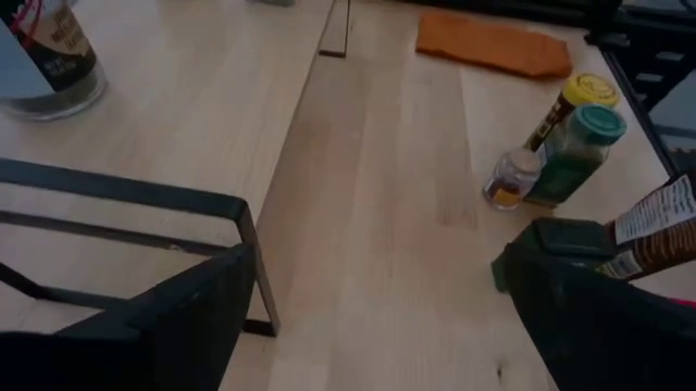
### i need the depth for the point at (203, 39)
10.2 in

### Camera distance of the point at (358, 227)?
13.4 in

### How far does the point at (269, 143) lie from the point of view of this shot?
8.3 in

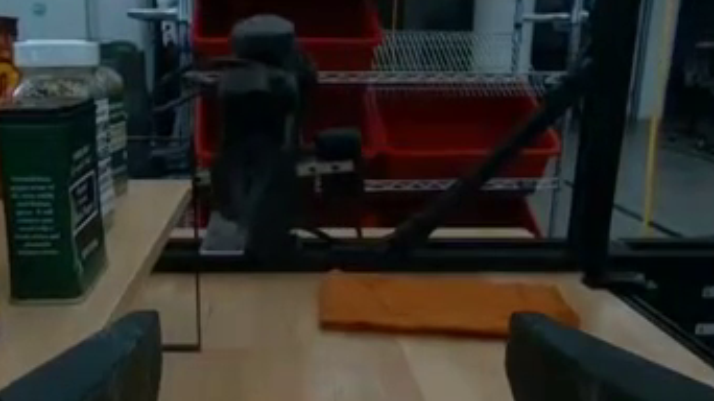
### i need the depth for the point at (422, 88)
91.1 in

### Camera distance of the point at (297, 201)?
23.1 in

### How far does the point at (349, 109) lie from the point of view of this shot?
89.1 in

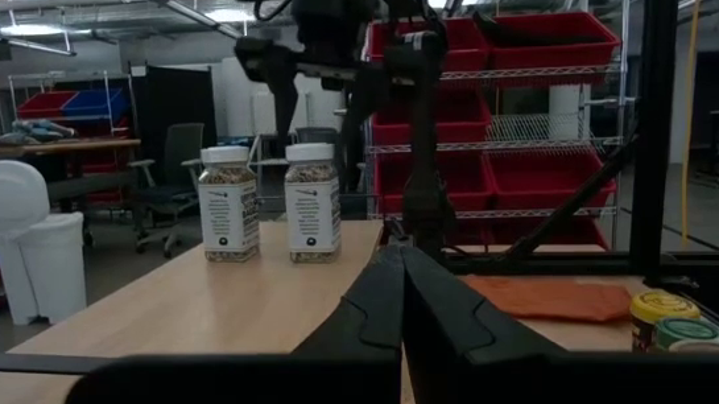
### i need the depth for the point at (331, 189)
15.0 in

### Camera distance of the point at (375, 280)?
3.3 in

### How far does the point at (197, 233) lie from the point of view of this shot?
152.5 in

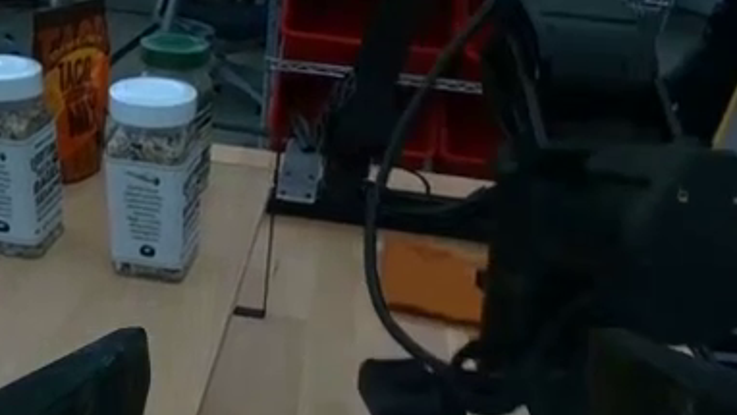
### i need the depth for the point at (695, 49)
26.7 in

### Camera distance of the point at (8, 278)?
12.9 in

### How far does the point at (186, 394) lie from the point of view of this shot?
11.0 in

